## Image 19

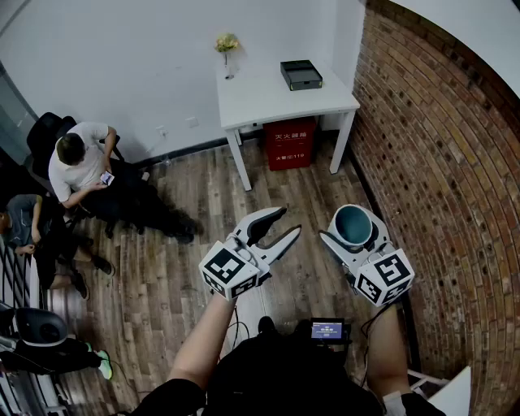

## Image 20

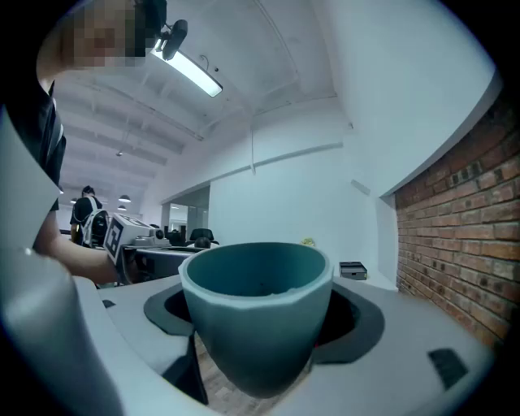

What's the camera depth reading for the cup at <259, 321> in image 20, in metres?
0.04 m
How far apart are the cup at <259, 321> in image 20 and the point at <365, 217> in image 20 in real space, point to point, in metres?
1.47 m
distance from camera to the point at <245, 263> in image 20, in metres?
0.10 m
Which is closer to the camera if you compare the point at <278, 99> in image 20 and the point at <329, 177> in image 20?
the point at <329, 177> in image 20
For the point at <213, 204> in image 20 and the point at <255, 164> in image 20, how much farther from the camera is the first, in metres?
0.42 m
